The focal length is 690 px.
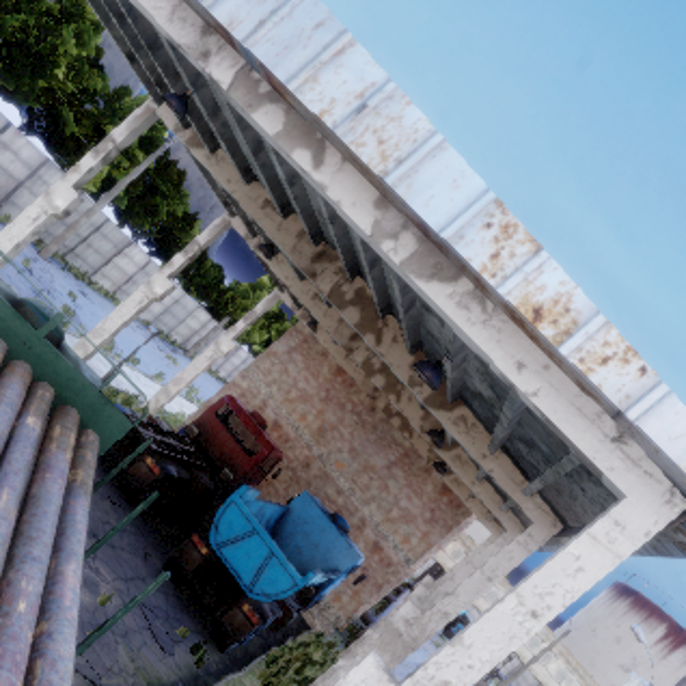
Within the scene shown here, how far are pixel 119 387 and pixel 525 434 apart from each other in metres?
21.3

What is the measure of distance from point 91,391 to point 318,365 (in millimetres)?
20553

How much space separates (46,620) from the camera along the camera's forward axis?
4.76m

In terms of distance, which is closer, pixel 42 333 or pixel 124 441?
pixel 42 333

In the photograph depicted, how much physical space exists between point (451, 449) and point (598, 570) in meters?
13.4

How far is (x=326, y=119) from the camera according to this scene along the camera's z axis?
7501mm

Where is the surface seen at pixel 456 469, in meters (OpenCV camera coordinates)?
(3.10, 3.58, 19.36)

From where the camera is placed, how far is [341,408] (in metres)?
28.3

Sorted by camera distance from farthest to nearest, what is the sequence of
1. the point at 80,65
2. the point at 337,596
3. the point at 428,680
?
the point at 80,65, the point at 337,596, the point at 428,680

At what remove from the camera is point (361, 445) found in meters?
27.7

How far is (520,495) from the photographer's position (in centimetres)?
1321

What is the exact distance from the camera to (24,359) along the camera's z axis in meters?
8.17

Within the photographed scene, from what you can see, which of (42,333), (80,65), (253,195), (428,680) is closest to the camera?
(428,680)

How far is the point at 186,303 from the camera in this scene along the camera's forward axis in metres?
51.4

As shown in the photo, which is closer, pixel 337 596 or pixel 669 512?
pixel 669 512

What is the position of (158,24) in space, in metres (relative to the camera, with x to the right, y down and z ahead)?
(-2.33, -3.93, 8.81)

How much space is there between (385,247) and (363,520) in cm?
2104

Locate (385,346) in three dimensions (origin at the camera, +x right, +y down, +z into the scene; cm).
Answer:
(82, 12, 1442)

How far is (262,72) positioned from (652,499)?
19.9ft

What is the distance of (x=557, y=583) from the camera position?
20.5 feet

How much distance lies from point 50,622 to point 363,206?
509 cm

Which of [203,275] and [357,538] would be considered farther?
[203,275]

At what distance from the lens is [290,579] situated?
52.5 ft
